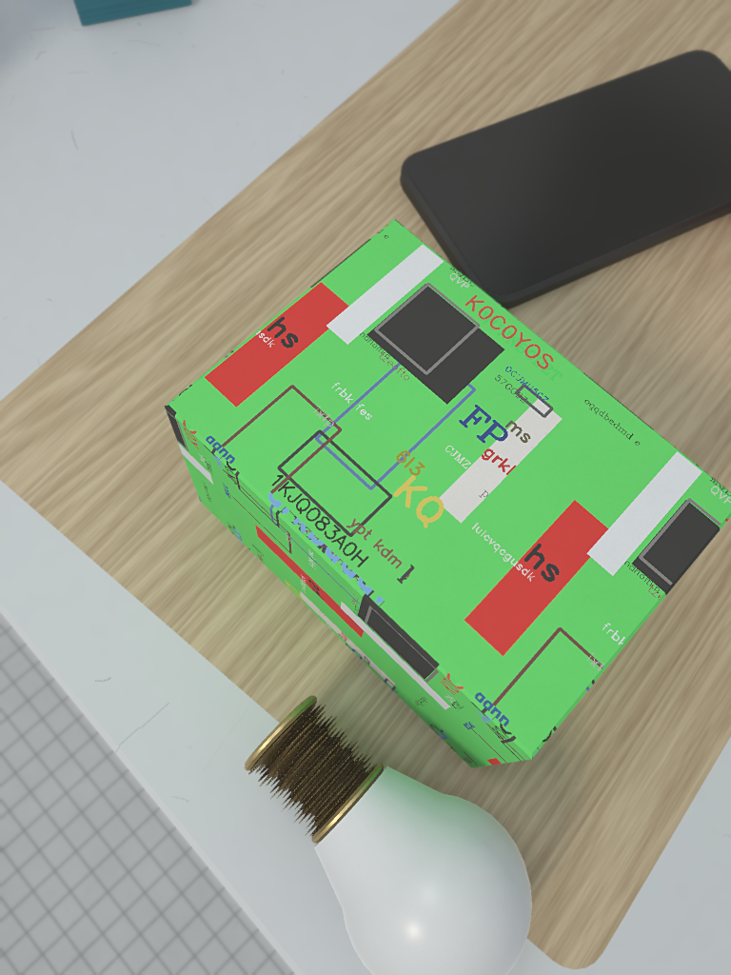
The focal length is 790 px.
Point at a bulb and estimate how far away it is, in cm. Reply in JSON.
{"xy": [402, 856], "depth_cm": 17.7}
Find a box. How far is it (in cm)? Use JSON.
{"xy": [445, 493], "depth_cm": 18.1}
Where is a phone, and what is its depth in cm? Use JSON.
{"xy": [581, 178], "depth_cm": 29.3}
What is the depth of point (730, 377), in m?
0.276
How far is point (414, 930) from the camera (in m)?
0.169
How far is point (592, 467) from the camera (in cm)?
18.6
